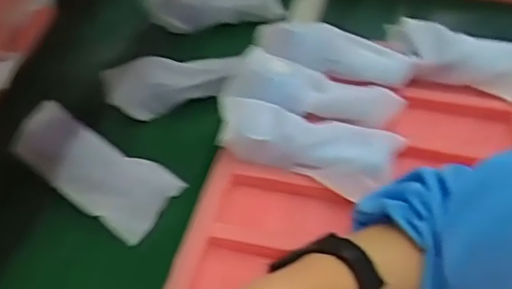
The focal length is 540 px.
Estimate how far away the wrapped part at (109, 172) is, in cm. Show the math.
Opposite edges: (26, 117), (159, 215)
Real size ≈ 18.1 cm
Size in pixels = √((159 - 26)² + (215 - 117)²) = 165 px
Distance from the camera = focal length · real size / size in pixels = 540 · 18.1 / 165 = 59.2 cm
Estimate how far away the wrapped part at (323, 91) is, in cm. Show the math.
Opposite edges: (220, 93), (405, 102)
Real size ≈ 21.3 cm
Size in pixels = √((405 - 220)² + (102 - 93)²) = 185 px
Distance from the camera = focal length · real size / size in pixels = 540 · 21.3 / 185 = 62.2 cm
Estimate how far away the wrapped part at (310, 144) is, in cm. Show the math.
Opposite edges: (221, 128), (391, 170)
Real size ≈ 18.7 cm
Size in pixels = √((391 - 221)² + (170 - 128)²) = 175 px
Distance from the camera = focal length · real size / size in pixels = 540 · 18.7 / 175 = 57.7 cm
